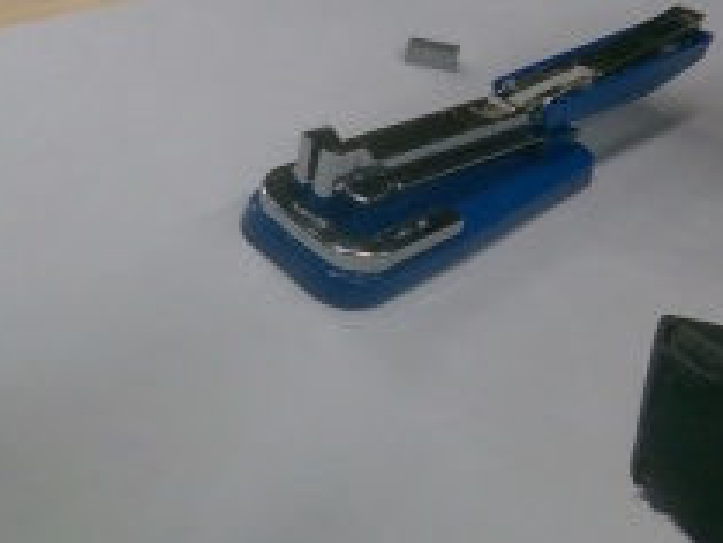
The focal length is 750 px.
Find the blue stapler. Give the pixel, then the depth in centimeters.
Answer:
(427, 174), 23.9 centimeters

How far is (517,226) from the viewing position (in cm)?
26.9

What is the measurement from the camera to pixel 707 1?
48.1cm

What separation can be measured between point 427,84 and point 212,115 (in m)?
0.102

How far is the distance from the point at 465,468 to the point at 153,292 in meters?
0.098

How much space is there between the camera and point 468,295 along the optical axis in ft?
0.777

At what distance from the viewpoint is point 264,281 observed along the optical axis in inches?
8.83

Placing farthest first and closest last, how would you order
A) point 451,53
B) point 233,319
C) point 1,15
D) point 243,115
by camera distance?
point 1,15 > point 451,53 > point 243,115 > point 233,319

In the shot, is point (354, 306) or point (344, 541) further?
point (354, 306)

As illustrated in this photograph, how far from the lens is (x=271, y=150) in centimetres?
28.3

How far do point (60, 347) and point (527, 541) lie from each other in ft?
0.406

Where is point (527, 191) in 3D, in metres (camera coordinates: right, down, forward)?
(0.055, -0.027, 0.272)

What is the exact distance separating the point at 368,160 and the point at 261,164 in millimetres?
65

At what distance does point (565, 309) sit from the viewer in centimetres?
24.0

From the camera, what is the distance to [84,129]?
274mm

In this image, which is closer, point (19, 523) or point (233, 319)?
point (19, 523)

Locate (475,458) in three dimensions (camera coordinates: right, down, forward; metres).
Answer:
(0.027, 0.046, 0.189)

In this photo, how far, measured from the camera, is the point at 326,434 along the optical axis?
0.186 meters
